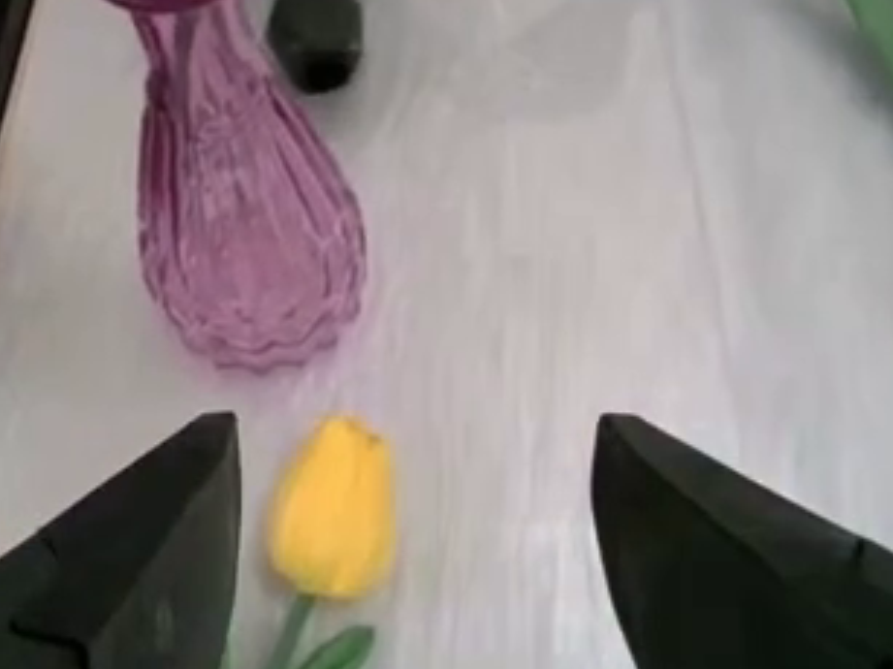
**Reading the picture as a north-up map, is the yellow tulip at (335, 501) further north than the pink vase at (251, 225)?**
No

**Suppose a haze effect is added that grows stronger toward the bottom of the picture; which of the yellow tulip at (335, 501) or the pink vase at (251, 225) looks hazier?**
The yellow tulip

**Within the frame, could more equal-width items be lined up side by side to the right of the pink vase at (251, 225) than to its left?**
Yes

